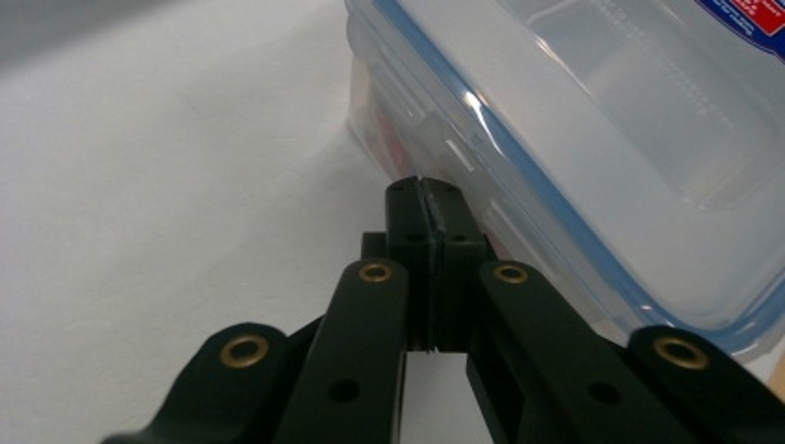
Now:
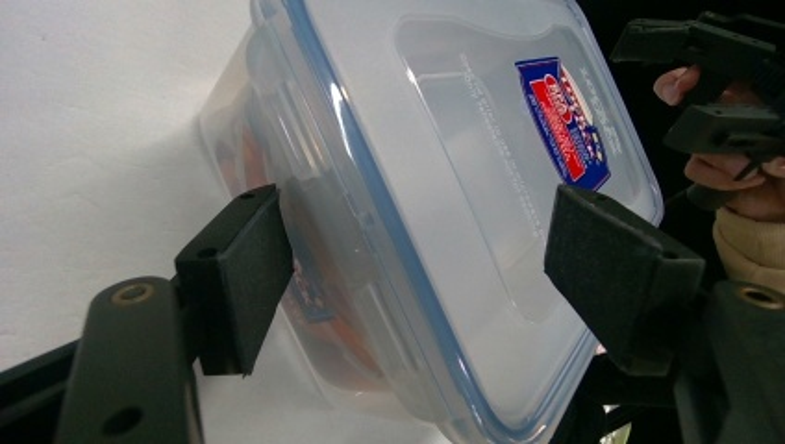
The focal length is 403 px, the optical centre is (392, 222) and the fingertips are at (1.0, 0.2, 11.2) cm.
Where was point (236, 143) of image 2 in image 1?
[375, 126]
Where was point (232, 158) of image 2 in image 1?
[376, 139]
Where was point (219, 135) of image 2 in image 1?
[364, 126]
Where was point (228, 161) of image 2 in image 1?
[375, 143]
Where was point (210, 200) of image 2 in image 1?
[371, 180]
